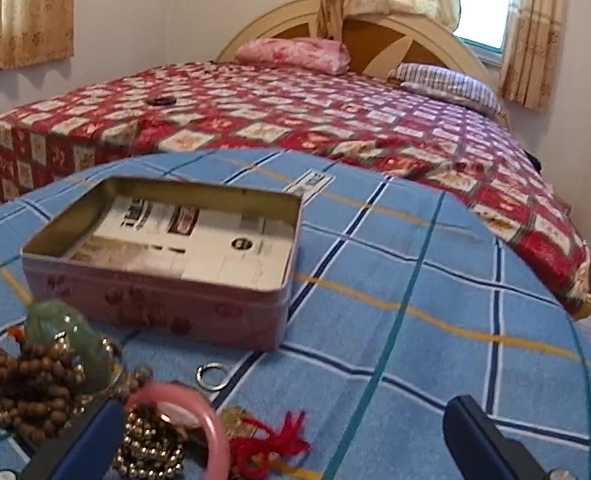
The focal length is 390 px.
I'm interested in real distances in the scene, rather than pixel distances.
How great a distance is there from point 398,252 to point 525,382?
176mm

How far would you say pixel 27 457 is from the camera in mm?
136

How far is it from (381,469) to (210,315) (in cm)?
13.5

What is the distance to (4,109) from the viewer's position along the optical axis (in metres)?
1.57

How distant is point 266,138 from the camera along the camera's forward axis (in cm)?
65.6

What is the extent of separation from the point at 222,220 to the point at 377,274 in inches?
6.01

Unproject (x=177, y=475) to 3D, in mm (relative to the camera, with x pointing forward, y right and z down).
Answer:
(154, -57, 113)

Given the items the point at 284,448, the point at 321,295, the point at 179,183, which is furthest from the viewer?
the point at 179,183

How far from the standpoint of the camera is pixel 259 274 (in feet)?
1.01

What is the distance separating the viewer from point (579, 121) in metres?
1.81

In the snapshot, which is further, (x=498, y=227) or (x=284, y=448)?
(x=498, y=227)

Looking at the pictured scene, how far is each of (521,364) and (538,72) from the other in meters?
2.26

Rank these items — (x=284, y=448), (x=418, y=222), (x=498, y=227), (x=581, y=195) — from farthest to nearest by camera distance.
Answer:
(x=581, y=195) → (x=498, y=227) → (x=418, y=222) → (x=284, y=448)

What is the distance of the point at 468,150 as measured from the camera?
0.87 metres

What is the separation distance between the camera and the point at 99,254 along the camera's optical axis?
306 mm

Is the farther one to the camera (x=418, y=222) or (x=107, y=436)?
(x=418, y=222)

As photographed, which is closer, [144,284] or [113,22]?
[144,284]

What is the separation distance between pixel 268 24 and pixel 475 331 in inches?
101.51

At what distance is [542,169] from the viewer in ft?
6.70

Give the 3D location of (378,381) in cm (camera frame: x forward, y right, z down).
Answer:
(21.7, 5.1, 8.5)

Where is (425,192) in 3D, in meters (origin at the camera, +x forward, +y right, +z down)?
(0.477, 0.168, -0.064)

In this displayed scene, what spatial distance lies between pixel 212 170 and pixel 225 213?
12.4 centimetres

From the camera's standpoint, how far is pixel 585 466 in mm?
146
